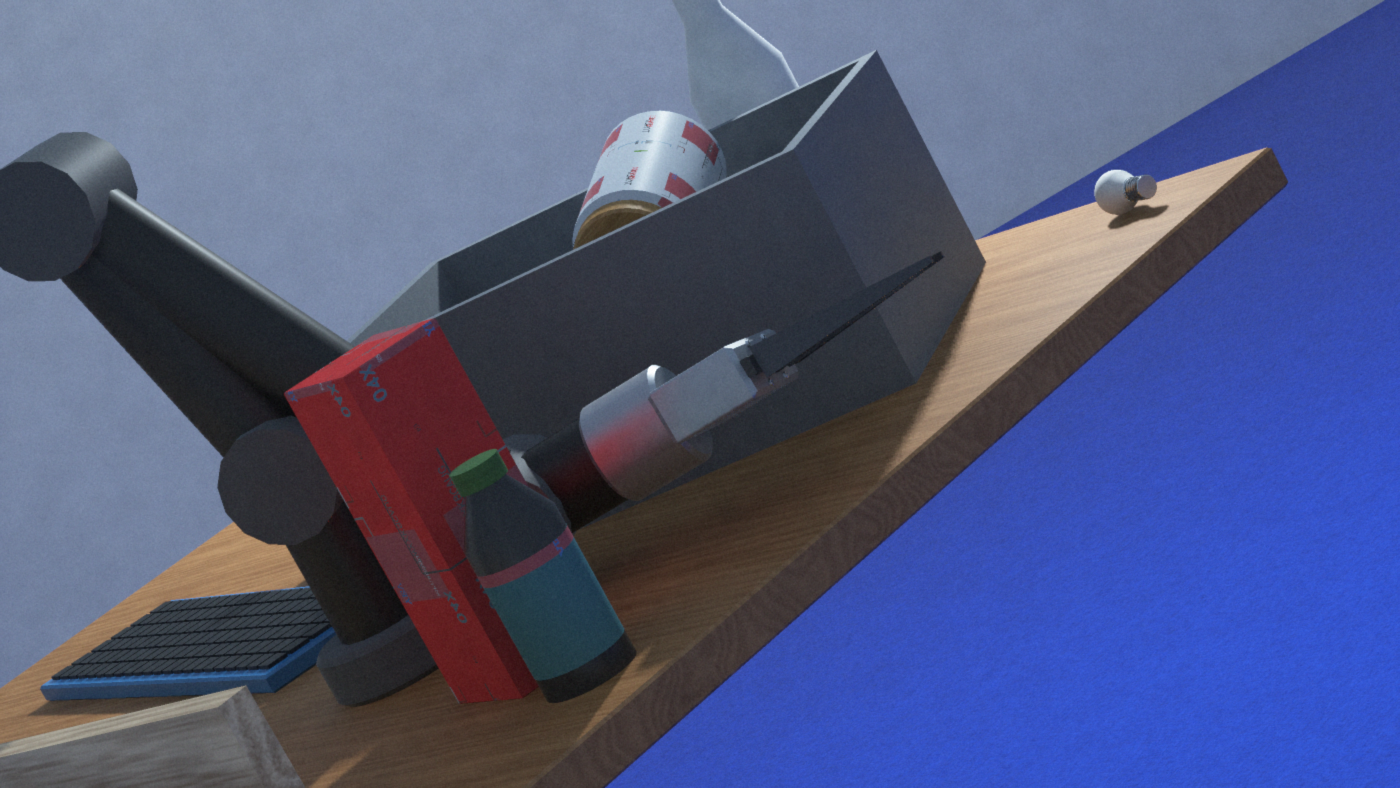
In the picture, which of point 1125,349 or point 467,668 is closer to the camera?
point 467,668

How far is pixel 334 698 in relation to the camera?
2156mm

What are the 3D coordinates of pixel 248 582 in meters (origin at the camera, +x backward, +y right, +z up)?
(-2.668, -0.355, -0.148)

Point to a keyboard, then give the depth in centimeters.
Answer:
(203,648), 242.3 centimeters

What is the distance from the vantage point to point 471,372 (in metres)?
2.236

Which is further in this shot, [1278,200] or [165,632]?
[1278,200]

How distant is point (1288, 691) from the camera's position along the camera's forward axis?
10.691ft

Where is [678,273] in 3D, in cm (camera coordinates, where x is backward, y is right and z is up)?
(-217.6, -1.4, 7.7)

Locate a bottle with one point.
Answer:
[539, 582]

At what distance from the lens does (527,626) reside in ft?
6.117

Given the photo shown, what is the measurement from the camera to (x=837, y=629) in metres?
4.206

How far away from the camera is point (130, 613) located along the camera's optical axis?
2.802 metres

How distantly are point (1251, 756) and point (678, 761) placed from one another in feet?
3.388

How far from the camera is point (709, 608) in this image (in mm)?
1904

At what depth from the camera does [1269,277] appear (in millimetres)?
4745

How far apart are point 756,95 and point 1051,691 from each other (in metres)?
1.312

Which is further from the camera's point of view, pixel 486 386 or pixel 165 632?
pixel 165 632

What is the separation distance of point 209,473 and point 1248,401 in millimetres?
2104

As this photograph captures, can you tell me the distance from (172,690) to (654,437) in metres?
0.537
